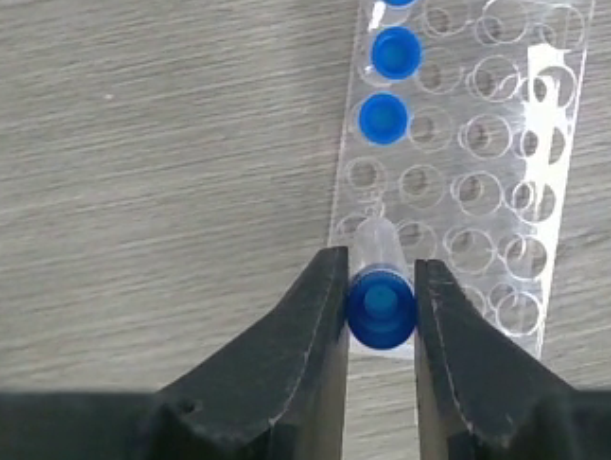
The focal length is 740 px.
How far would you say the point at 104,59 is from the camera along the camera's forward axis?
27.1cm

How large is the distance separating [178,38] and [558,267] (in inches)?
6.40

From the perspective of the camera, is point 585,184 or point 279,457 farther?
point 585,184

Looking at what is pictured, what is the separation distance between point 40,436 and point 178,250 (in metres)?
0.246

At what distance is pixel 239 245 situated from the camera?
27.8cm

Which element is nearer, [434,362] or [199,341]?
[434,362]

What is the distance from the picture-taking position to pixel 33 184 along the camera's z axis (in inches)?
10.99

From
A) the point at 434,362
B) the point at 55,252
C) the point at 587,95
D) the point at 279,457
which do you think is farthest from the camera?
the point at 55,252

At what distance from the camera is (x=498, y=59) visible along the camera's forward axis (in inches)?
10.26

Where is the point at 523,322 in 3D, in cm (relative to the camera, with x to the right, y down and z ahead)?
(8.2, 3.5, 27.4)

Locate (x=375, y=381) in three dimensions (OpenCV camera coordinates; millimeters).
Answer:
(27, 57, 282)

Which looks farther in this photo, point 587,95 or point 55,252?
point 55,252

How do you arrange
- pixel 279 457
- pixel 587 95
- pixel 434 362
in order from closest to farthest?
pixel 279 457
pixel 434 362
pixel 587 95

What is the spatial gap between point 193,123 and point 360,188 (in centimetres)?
6.4

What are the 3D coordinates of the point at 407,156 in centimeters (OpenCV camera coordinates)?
(3.8, -2.7, 26.8)

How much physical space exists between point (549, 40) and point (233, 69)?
0.377 ft

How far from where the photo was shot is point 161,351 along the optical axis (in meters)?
0.285

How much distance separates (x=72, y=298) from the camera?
0.284m

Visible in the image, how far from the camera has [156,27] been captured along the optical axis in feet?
0.880

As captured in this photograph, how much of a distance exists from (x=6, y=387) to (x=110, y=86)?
11.8 cm

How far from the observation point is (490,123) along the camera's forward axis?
264 millimetres

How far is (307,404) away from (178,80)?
0.209 metres

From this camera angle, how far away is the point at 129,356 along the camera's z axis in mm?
286
